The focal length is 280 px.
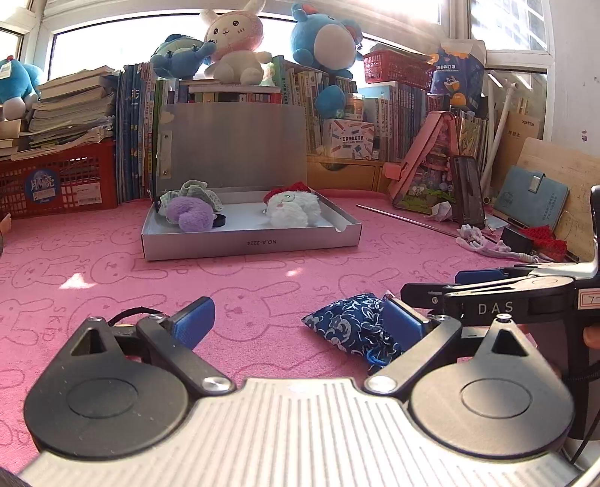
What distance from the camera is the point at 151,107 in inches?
18.48

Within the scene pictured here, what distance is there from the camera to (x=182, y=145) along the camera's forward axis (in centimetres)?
51.0

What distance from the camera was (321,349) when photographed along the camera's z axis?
0.214 m

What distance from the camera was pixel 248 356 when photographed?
0.199 meters

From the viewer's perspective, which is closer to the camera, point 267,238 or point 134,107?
point 267,238

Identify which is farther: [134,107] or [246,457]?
[134,107]

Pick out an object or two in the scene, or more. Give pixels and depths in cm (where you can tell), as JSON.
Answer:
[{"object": "pink counter", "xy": [75, 280], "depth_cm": 24.5}, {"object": "windows", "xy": [124, 49]}]

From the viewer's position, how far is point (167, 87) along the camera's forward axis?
47.7 centimetres

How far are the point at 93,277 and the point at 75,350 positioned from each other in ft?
0.848

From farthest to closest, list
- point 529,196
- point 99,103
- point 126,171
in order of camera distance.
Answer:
1. point 529,196
2. point 126,171
3. point 99,103

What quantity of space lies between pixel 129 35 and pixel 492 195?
121.2cm

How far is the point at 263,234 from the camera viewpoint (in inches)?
13.64

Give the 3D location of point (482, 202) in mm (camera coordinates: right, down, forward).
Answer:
(404, -73, 526)

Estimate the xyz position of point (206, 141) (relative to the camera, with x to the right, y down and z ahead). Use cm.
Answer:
(-19.0, -19.0, 52.8)

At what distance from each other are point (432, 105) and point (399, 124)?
150mm

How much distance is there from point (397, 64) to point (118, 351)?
2.751ft

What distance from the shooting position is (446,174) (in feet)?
1.909

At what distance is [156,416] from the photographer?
4.4 centimetres
